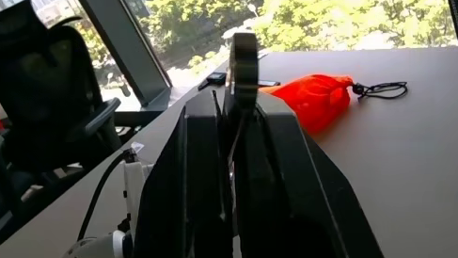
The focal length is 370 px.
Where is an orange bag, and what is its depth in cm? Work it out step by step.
Position in the image: (319, 97)
Edge pixels: (305, 77), (319, 131)
Size in pixels = √((319 - 305)² + (131 - 77)²) = 56 px
Physical size ≈ 7.9 cm
Distance = focal length × physical size / size in pixels = 370 × 7.9 / 56 = 52.2 cm
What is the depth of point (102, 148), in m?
1.085
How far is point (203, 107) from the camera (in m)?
0.085
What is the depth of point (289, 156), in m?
0.069
